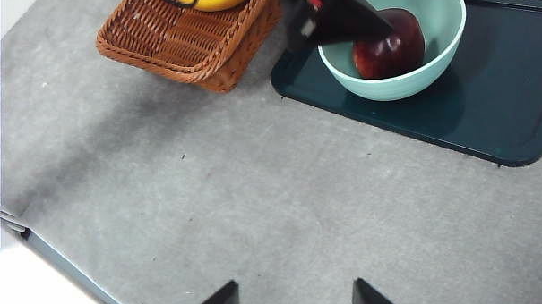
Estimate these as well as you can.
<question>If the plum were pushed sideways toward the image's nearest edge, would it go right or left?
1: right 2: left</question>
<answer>1</answer>
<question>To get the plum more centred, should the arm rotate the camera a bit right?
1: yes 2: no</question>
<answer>1</answer>
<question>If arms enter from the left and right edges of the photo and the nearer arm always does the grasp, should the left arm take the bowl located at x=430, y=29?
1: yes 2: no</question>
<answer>2</answer>
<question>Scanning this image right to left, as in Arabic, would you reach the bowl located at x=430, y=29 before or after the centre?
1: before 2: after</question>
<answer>1</answer>
